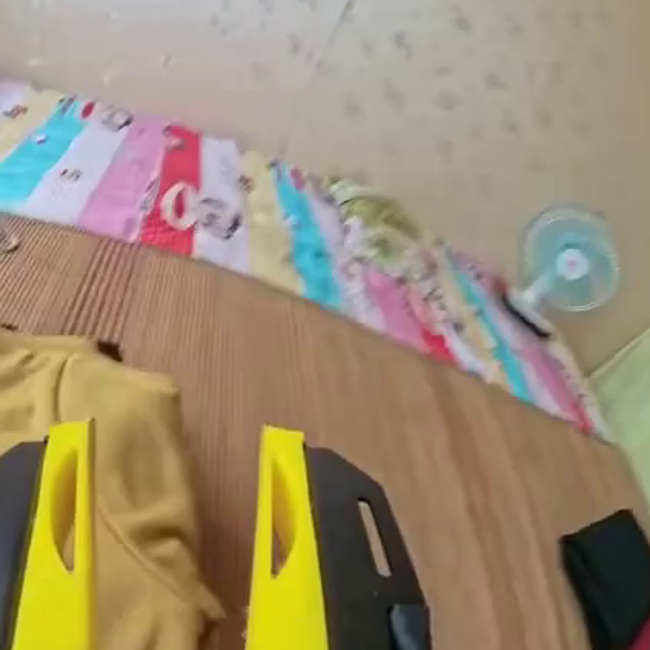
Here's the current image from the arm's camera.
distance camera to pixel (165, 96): 1.26 m.
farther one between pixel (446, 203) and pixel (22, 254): Pixel (446, 203).
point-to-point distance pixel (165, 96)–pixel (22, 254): 0.94 m.
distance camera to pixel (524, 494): 0.80 m.
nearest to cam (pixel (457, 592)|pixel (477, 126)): Pixel (457, 592).
